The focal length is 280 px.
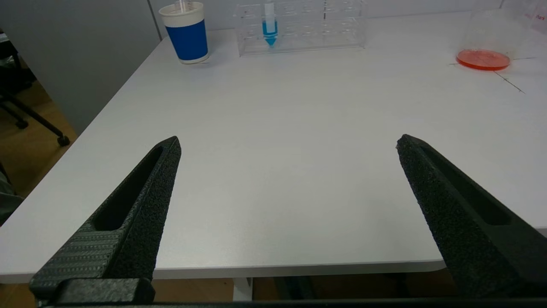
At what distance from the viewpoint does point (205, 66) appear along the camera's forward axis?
513 millimetres

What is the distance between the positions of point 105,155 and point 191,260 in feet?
0.653

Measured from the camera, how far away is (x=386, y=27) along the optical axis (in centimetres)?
59.3

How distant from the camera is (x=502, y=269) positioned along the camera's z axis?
0.065 m

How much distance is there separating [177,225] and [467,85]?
1.381 feet

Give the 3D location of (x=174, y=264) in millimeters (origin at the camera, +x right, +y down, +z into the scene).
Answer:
(-79, 92, 225)

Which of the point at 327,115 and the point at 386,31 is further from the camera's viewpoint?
the point at 386,31

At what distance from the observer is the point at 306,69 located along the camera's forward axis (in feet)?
1.523

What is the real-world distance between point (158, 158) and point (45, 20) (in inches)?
34.89

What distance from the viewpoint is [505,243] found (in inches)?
2.65

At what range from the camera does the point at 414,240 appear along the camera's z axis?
222 millimetres

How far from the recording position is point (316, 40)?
21.29 inches

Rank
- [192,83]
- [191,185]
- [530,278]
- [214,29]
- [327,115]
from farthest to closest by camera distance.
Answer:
[214,29]
[192,83]
[327,115]
[191,185]
[530,278]

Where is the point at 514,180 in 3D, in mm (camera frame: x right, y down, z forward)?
(230, 27, 257)

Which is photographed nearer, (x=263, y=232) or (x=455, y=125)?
(x=263, y=232)

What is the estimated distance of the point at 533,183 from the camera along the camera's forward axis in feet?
0.834

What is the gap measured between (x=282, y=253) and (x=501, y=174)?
0.226 metres

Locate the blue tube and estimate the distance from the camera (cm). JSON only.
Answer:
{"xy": [270, 24], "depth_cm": 51.4}
